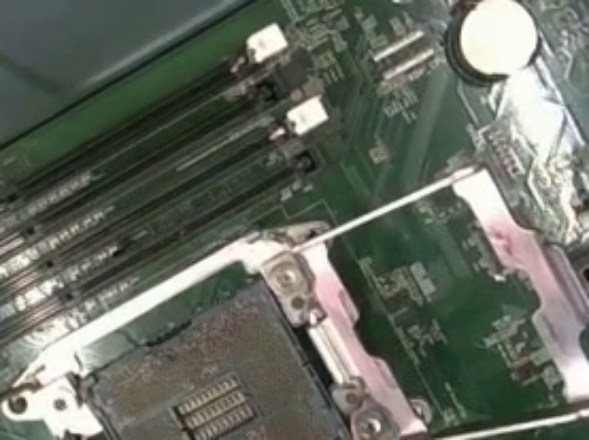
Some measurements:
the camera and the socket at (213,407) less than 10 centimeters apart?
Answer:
no
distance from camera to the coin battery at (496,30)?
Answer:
22.8 centimeters
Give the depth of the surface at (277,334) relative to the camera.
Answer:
22.8 centimeters
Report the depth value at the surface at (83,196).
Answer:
22.5 centimeters
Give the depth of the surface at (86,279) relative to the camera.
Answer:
22.7 centimeters
